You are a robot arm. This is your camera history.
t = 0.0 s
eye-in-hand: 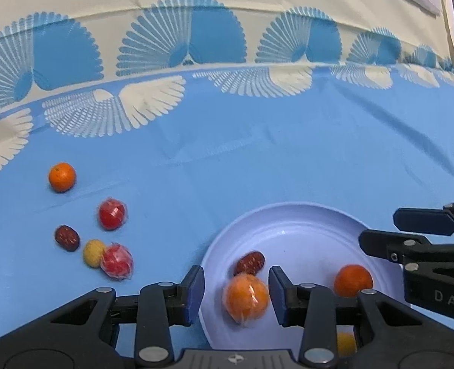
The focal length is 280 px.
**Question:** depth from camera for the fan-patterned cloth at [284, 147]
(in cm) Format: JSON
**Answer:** {"result_cm": 40.3}

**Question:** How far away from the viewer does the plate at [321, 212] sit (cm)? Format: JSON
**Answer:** {"result_cm": 28.9}

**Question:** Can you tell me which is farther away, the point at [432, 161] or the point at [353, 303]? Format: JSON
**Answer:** {"result": "point at [432, 161]"}

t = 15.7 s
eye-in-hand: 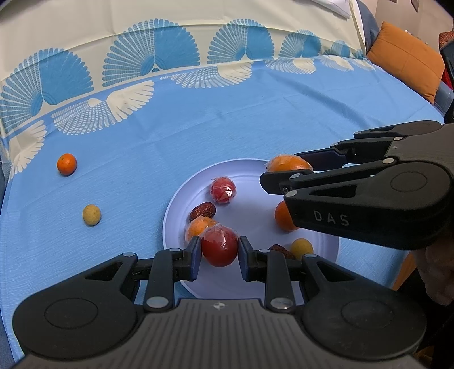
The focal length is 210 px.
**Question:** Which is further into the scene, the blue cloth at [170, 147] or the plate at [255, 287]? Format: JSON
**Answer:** {"result": "blue cloth"}

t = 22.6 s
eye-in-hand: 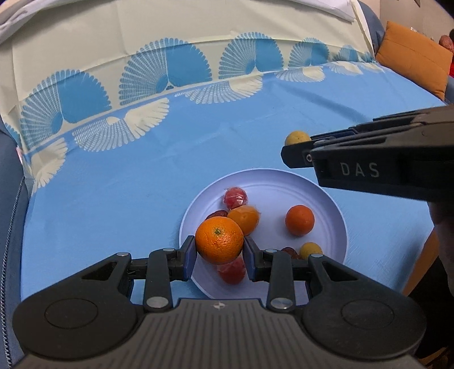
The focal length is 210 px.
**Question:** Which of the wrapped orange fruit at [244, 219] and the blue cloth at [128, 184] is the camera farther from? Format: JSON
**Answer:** {"result": "blue cloth"}

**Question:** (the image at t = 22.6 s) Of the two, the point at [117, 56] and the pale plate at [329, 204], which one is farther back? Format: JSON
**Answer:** {"result": "point at [117, 56]"}

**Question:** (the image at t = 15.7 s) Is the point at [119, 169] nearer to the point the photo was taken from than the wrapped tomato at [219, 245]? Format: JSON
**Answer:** {"result": false}

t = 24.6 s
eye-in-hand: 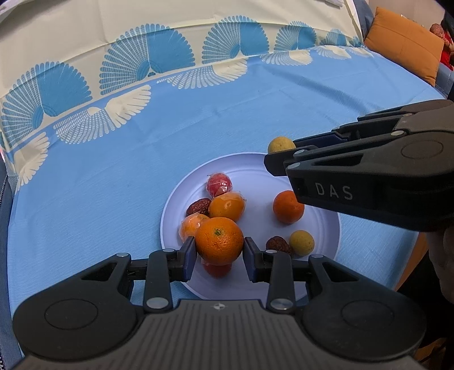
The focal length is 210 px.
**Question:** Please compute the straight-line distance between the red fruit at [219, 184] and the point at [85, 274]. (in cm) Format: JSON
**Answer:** {"result_cm": 19.6}

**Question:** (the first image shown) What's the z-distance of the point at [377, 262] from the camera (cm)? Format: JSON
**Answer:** {"result_cm": 25.5}

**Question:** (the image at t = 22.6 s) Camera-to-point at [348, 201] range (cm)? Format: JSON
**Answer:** {"result_cm": 27.3}

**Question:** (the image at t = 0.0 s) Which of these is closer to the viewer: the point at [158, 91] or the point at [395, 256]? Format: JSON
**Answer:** {"result": "point at [395, 256]"}

